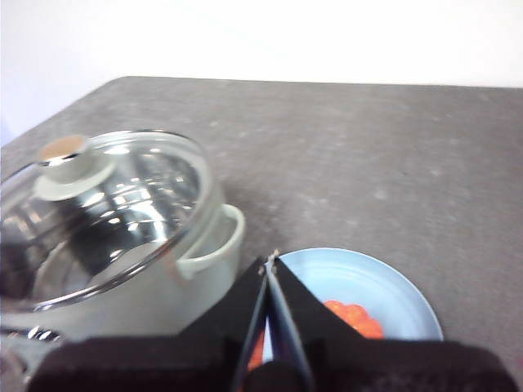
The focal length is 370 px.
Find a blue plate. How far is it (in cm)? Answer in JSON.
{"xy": [347, 277], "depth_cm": 39.4}
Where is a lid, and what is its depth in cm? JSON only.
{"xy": [102, 196], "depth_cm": 43.4}
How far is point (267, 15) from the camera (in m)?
0.755
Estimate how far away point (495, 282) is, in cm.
36.9
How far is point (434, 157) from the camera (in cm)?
53.5
